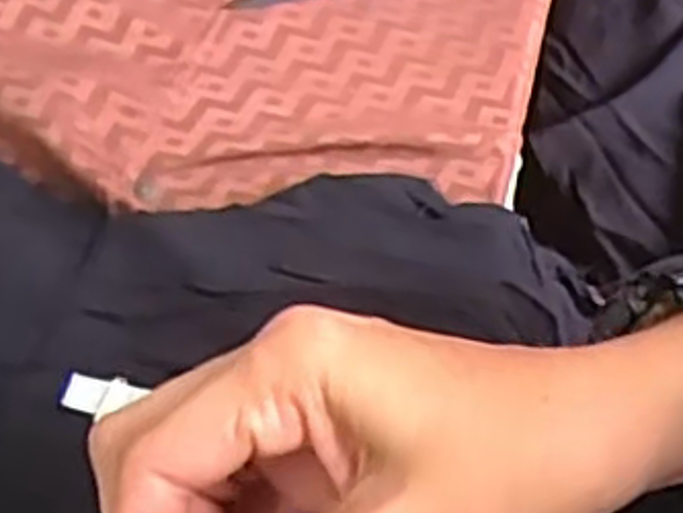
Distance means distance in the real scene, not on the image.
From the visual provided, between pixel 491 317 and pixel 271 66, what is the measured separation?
0.484 feet

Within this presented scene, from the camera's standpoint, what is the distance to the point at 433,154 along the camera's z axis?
48.9 centimetres

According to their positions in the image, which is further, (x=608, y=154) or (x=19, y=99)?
(x=608, y=154)

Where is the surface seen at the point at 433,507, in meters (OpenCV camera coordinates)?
(0.020, 0.055, 0.262)

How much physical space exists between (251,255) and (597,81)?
0.281 meters

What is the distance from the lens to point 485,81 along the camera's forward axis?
50.5 cm

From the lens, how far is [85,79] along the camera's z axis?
507 millimetres

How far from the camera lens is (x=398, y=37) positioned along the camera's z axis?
52.3 cm

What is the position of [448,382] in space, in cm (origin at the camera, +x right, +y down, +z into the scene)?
(2.4, 2.9, 27.1)

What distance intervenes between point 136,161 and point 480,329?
157 mm

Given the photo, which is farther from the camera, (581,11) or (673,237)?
(581,11)

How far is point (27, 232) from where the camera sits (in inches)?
19.32

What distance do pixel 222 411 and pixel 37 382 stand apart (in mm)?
206

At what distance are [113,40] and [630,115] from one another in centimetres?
27.0

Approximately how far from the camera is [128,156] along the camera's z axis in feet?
1.628

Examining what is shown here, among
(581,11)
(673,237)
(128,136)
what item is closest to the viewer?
(128,136)

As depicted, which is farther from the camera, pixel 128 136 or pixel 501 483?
pixel 128 136

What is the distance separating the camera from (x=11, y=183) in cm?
50.0

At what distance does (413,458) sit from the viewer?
26.4 centimetres

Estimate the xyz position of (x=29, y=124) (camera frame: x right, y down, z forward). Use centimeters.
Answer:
(-12.4, -5.3, 49.4)

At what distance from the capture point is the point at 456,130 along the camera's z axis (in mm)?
494

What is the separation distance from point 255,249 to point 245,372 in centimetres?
19.5

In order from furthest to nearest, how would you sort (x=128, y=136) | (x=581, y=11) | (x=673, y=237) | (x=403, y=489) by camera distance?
(x=581, y=11) > (x=673, y=237) > (x=128, y=136) > (x=403, y=489)
